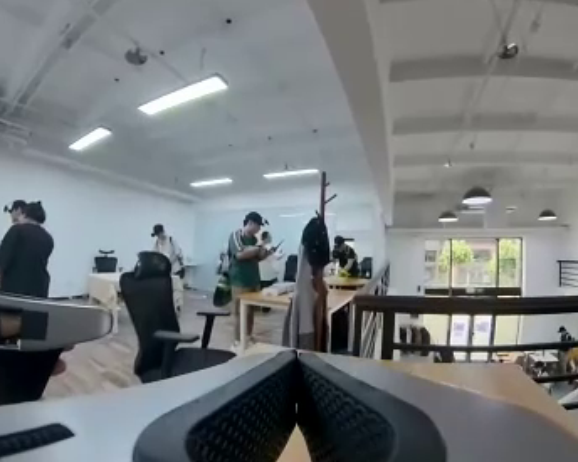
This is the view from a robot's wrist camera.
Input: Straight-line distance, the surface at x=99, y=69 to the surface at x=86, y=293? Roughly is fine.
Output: Best guess: 4.0 metres.
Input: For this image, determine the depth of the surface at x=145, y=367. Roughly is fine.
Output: The camera is 1.2 metres from the surface at x=145, y=367.
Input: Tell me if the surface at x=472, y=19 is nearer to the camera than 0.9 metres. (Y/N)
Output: N
